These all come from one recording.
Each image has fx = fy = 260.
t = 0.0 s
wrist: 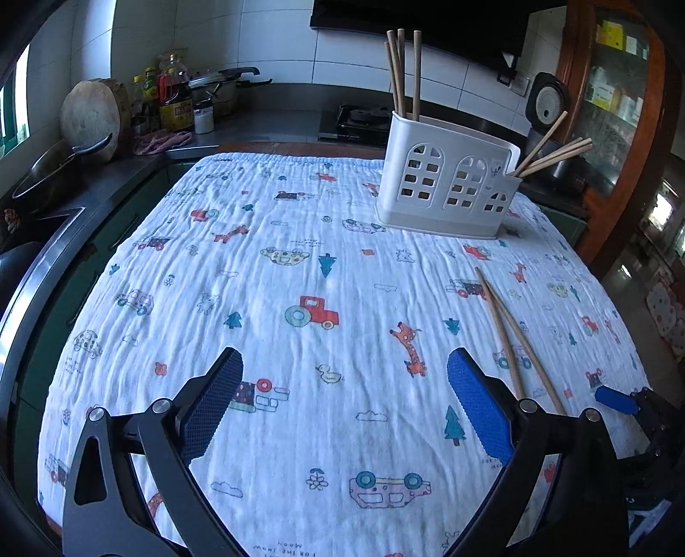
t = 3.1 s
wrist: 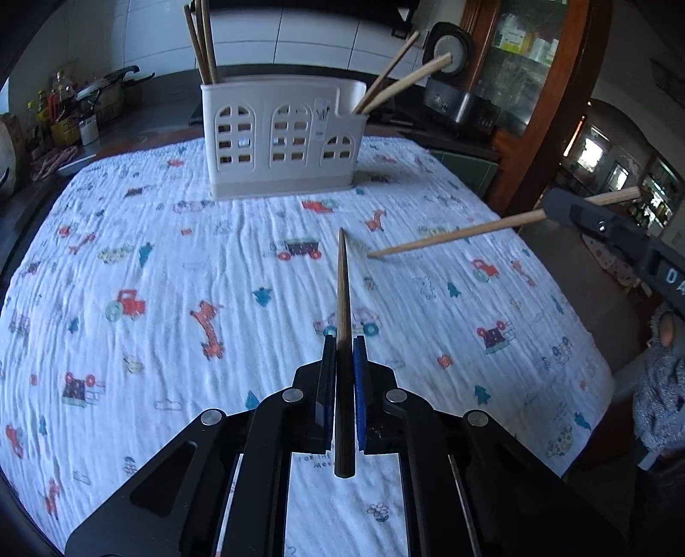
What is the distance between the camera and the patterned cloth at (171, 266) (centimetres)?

20.8 cm

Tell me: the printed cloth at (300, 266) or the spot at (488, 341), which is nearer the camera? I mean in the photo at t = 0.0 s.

the spot at (488, 341)

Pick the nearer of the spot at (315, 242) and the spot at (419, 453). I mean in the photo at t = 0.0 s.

the spot at (419, 453)

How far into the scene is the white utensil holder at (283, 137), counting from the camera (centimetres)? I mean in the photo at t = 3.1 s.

25.5 cm

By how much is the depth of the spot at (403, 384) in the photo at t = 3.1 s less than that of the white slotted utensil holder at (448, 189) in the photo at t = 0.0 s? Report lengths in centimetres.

11.4 cm

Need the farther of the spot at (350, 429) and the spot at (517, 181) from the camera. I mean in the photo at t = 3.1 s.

the spot at (517, 181)

